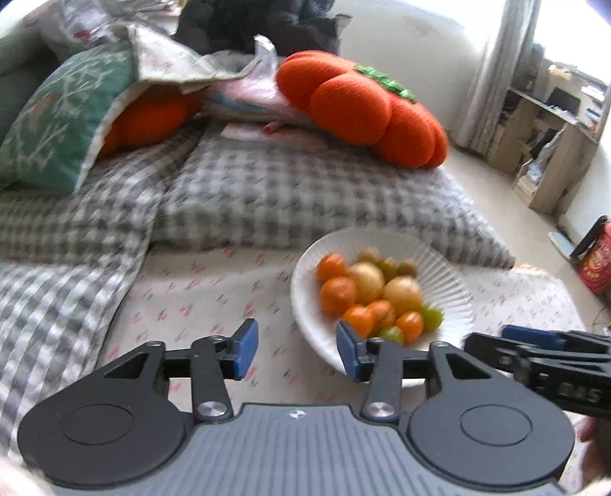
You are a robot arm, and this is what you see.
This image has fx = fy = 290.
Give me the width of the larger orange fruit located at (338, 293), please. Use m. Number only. 0.043
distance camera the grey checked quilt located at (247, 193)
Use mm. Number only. 358
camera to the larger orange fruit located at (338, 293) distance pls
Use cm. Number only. 27.8
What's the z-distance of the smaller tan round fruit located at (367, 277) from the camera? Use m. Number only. 0.302
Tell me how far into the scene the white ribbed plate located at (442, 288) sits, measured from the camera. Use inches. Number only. 12.6
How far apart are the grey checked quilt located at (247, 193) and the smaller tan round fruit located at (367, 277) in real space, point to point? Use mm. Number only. 185
